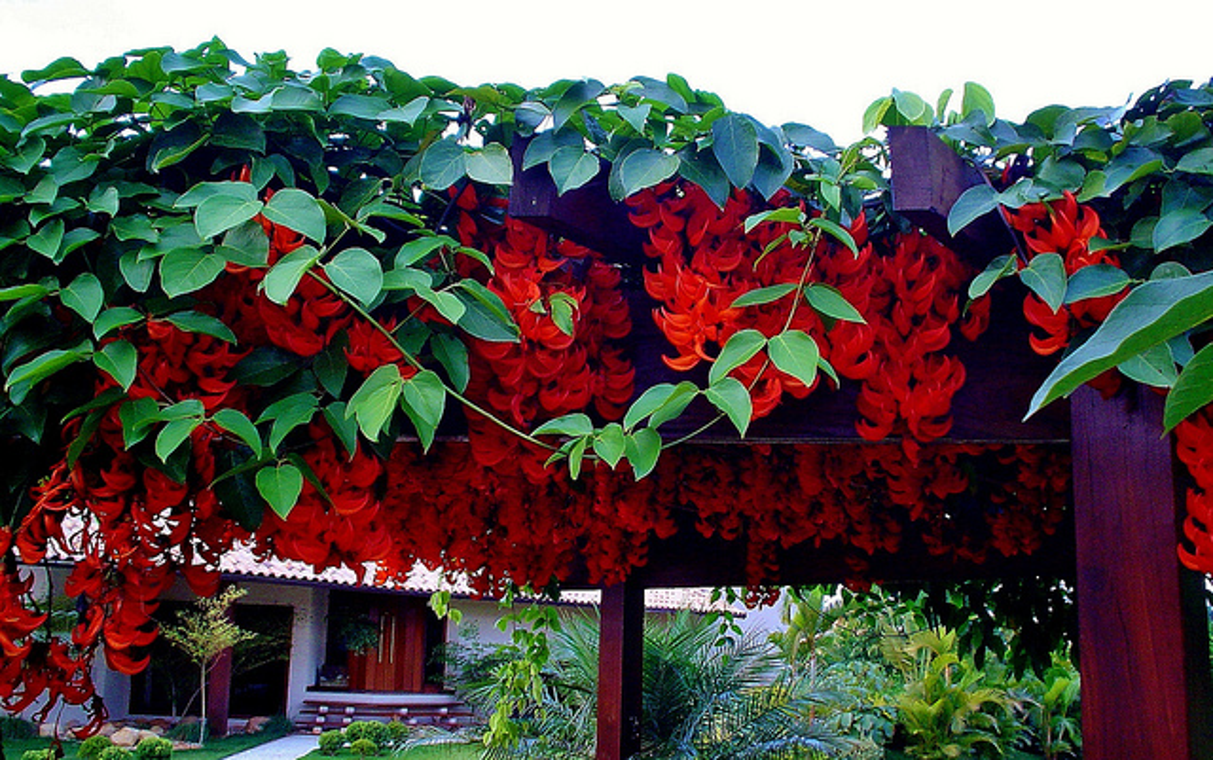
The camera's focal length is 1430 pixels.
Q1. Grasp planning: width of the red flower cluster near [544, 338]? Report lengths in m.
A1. 0.3

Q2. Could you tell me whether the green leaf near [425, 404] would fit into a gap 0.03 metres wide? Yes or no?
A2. no

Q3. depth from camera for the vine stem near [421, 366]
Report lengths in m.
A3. 2.3

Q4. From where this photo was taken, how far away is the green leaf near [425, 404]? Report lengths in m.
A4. 2.2

